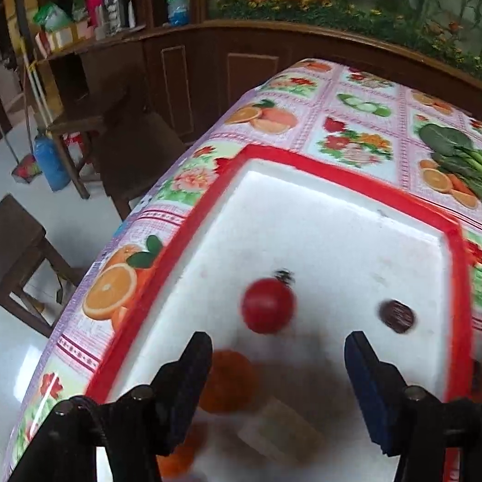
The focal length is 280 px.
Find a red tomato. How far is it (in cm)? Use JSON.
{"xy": [268, 305], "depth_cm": 15.3}
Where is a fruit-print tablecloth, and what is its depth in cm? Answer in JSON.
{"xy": [354, 141], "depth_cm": 30.1}
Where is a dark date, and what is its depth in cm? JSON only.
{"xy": [396, 316], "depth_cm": 16.9}
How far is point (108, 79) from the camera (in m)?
0.941
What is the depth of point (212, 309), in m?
0.175
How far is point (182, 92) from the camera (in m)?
1.090
